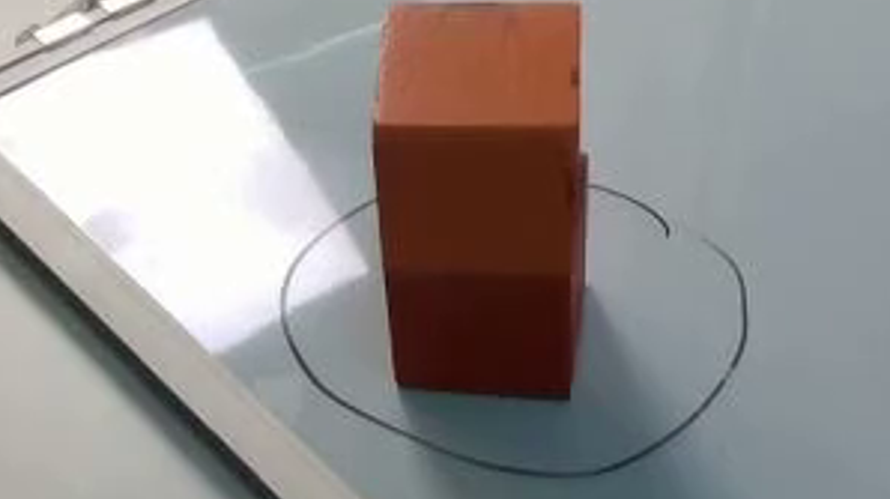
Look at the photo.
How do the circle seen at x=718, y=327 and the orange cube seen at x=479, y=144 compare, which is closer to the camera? the orange cube
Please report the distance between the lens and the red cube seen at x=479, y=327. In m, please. about 0.487 m
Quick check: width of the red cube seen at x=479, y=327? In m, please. about 0.051 m
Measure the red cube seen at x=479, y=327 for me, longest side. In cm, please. about 10.8 cm
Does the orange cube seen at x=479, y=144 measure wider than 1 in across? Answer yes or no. yes
